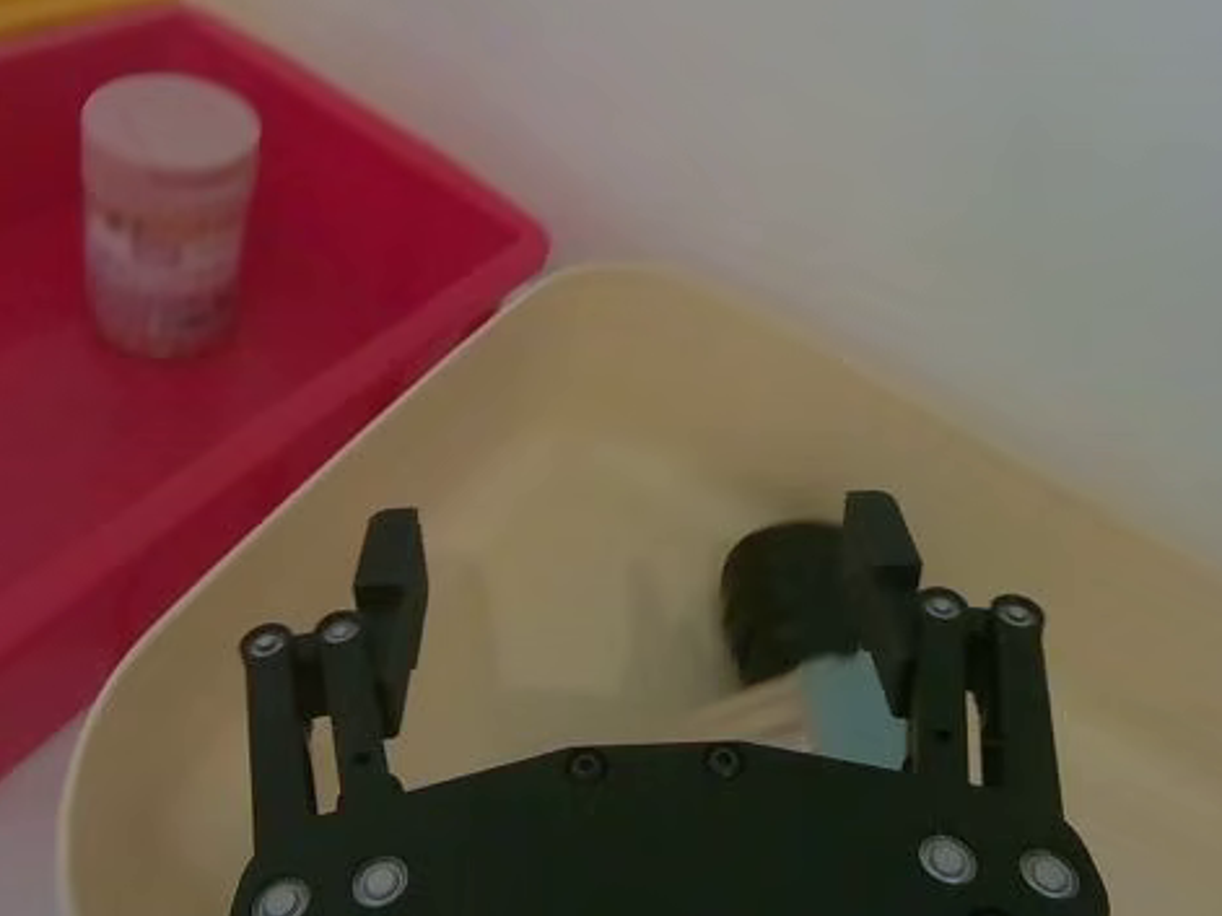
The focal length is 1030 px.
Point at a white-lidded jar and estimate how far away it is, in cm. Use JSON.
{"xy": [169, 141], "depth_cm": 29.1}
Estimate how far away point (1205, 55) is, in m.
0.284
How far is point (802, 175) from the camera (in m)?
0.361
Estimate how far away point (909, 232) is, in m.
0.352
